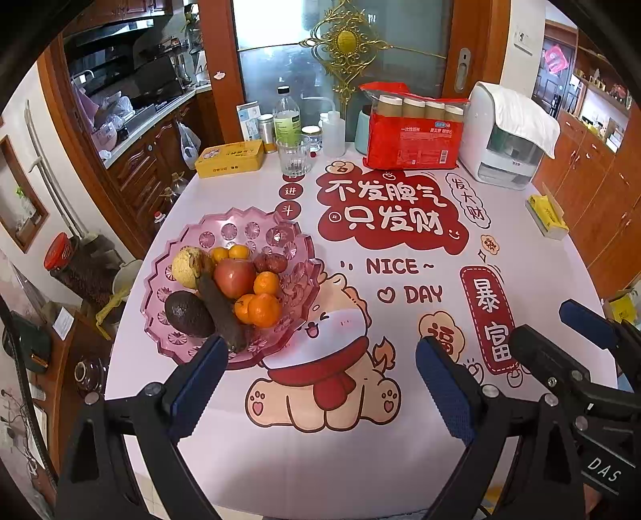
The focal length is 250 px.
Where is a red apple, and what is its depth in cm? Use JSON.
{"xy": [234, 275], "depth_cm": 34.0}
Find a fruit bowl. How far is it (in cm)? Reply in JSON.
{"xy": [263, 232], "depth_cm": 40.6}
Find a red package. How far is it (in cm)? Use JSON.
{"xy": [401, 143], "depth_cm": 52.1}
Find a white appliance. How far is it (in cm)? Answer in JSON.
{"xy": [497, 157], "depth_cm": 48.2}
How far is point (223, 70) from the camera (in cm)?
48.7
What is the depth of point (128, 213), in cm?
98.8
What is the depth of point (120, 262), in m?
1.14
